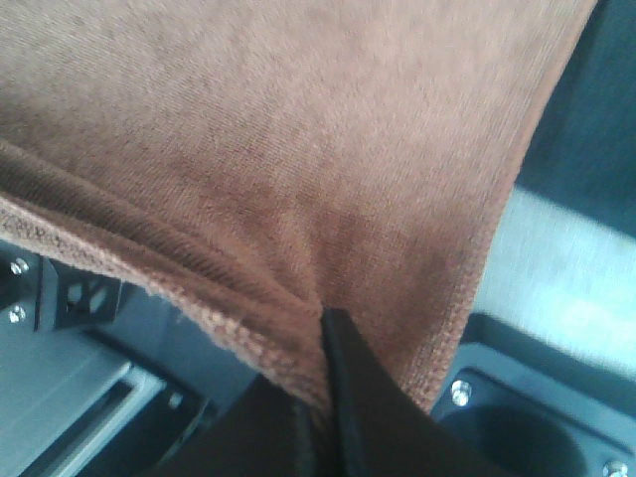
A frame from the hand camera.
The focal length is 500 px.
Q1. Are the camera and the spot at pixel column 71, row 314 separated by more than 0.1 meters? Return a boolean.
A1. True

Q2. Need the farther of the spot at pixel column 410, row 41 and the spot at pixel column 604, row 355 from the camera.
A2. spot at pixel column 604, row 355

Q3. Can you see whether the spot at pixel column 127, row 393 or the spot at pixel column 398, row 134 is farther from the camera?
A3. spot at pixel column 127, row 393

Q4. how far apart the spot at pixel column 398, row 134 and the spot at pixel column 385, row 20
Answer in m.
A4. 0.048

Q5. From the viewpoint of this shot, is the spot at pixel column 385, row 20 under 0.14 meters away? Return a boolean.
A5. False

Q6. What's the depth to the spot at pixel column 624, row 99 in m?
A6. 0.191

